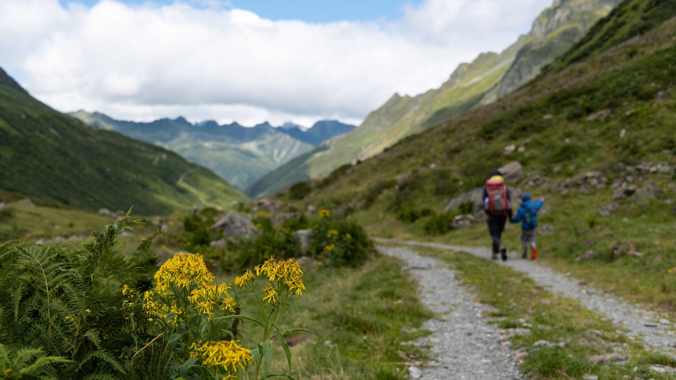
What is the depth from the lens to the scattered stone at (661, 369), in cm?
414.6
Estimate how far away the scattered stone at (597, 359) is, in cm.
462.1
